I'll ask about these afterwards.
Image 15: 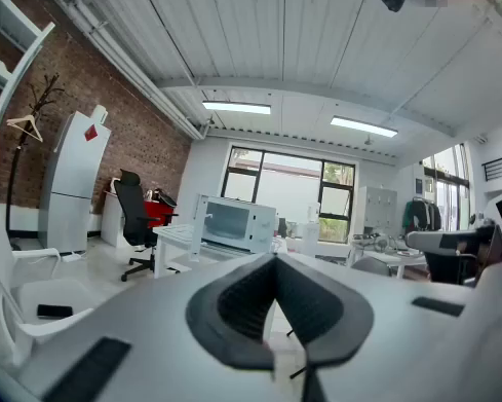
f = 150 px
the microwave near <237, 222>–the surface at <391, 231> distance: 382 cm
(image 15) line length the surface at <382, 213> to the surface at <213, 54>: 430 cm
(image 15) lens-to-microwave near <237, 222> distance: 82 cm
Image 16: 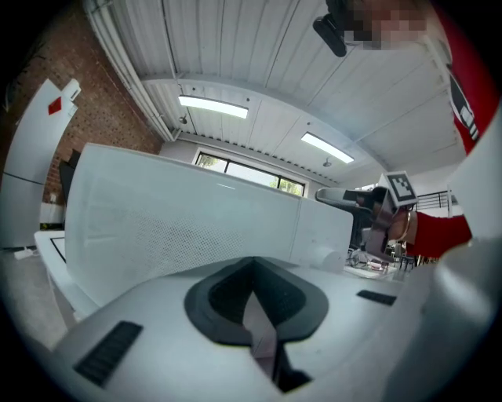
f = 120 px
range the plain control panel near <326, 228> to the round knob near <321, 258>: 3 cm
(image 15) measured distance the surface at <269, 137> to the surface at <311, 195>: 181 cm
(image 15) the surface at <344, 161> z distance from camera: 345 cm
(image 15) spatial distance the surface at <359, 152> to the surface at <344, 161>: 45 cm
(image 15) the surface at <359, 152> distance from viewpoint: 318 cm
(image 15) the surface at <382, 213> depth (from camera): 273 cm
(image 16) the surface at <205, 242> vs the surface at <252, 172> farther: the surface at <252, 172>
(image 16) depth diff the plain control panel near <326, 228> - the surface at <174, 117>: -206 cm
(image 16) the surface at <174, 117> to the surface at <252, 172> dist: 251 cm
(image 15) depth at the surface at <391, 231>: 271 cm
